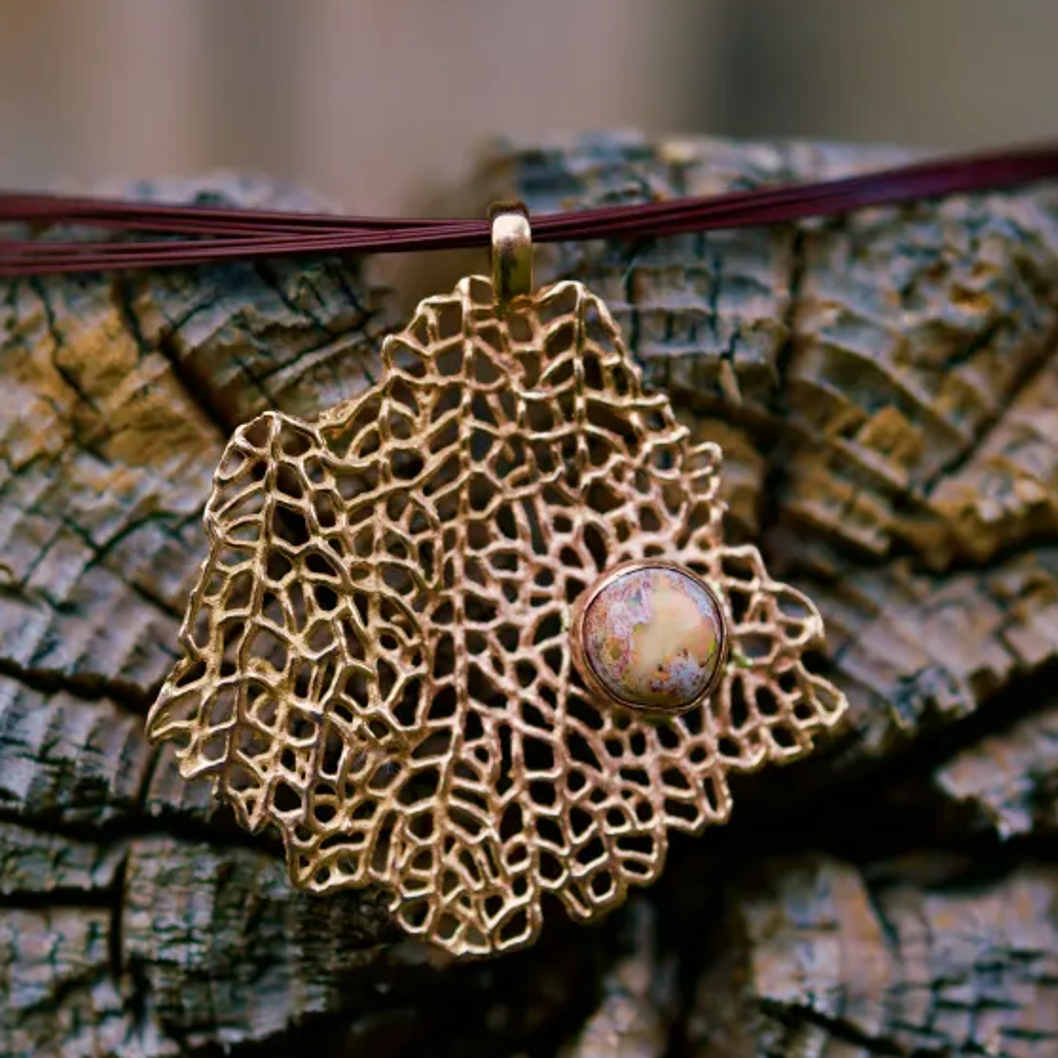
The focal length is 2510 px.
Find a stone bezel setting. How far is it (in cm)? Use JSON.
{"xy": [613, 586], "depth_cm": 17.8}
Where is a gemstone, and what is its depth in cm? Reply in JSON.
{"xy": [651, 638], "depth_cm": 17.7}
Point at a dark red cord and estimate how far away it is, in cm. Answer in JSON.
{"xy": [234, 226], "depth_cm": 18.5}
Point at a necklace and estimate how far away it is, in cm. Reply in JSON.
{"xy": [433, 537], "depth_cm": 18.1}
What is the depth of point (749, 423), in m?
0.191
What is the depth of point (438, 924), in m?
0.177
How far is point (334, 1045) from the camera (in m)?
0.184
